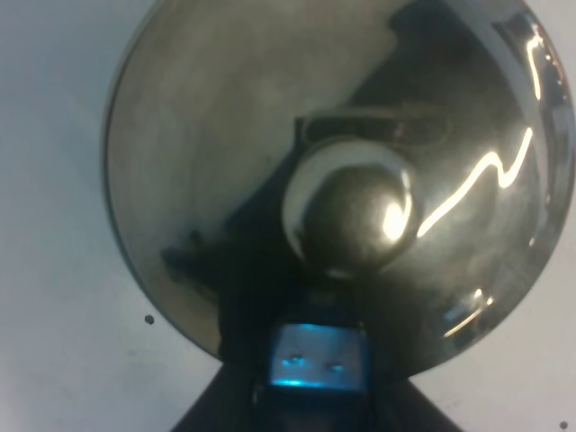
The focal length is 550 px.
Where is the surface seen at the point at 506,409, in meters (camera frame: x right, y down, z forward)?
(0.089, 0.080, 0.225)

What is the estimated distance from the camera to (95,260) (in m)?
0.217

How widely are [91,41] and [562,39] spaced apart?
0.167 metres

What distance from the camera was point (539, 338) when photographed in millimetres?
221

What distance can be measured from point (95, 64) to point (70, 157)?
0.036 meters

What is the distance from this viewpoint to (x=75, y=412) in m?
0.234

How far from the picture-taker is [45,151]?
0.209 metres

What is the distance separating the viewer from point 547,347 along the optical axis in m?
0.222

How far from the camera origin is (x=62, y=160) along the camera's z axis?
0.209 meters

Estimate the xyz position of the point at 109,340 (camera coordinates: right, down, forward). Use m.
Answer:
(-0.073, 0.052, 0.226)

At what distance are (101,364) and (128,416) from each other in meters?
0.026

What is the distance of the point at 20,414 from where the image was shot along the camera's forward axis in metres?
0.235

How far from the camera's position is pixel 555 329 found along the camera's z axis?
22.1 cm

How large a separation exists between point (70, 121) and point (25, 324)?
86mm

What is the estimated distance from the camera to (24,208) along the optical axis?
21.4 cm

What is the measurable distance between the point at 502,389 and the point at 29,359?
19.4 centimetres

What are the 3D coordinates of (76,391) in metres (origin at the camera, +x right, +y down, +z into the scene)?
(-0.088, 0.074, 0.231)
